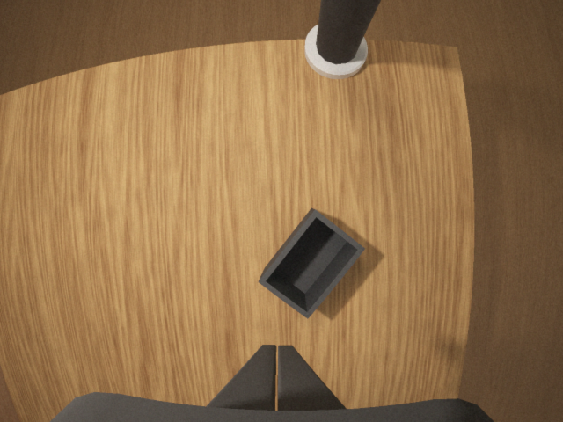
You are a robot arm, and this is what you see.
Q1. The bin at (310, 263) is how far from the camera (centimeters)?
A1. 44.9 centimeters

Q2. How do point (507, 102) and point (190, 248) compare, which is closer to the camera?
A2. Point (190, 248)

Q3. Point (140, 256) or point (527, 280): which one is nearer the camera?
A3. Point (140, 256)

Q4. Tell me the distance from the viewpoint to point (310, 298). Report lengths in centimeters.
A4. 40.5 centimeters

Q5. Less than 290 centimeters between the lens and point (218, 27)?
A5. Yep

